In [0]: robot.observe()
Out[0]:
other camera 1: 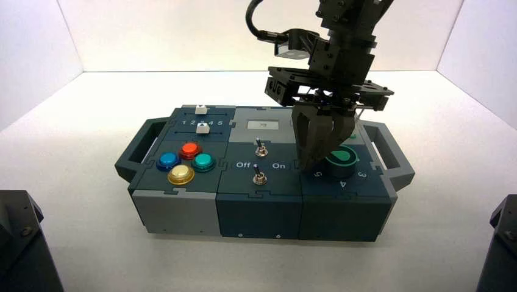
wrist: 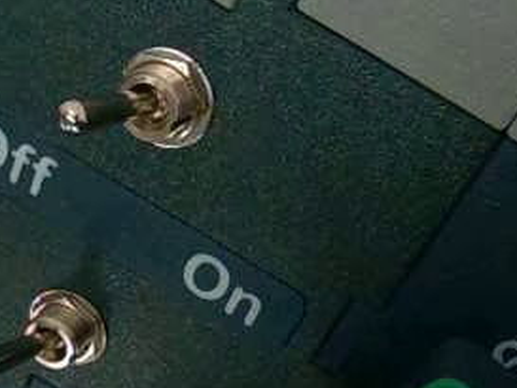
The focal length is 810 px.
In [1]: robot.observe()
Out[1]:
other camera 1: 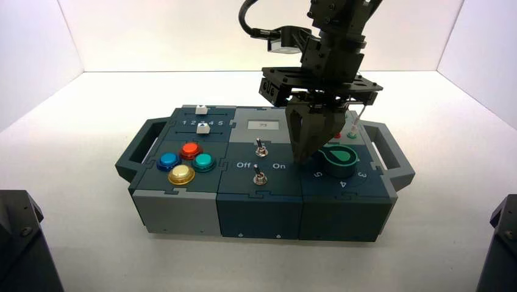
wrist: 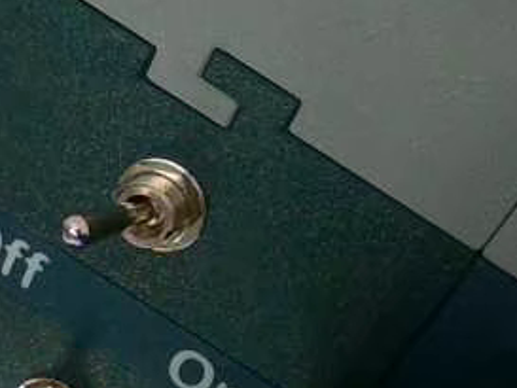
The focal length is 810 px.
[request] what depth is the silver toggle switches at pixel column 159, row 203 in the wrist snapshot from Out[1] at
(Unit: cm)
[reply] about 13.5 cm
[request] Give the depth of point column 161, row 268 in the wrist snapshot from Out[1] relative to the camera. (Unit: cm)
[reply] about 14.6 cm
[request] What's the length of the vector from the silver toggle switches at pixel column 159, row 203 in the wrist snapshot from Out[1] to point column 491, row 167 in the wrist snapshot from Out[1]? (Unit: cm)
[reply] about 5.4 cm
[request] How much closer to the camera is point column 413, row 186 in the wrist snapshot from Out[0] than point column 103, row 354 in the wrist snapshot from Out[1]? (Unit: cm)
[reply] 2.6 cm
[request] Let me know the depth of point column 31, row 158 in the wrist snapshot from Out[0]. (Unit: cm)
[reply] about 15.0 cm
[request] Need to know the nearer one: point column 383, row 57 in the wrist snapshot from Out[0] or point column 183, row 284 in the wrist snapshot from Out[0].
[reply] point column 383, row 57 in the wrist snapshot from Out[0]
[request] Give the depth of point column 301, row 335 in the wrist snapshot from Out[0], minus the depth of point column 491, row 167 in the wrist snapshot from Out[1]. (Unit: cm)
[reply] 2.0 cm
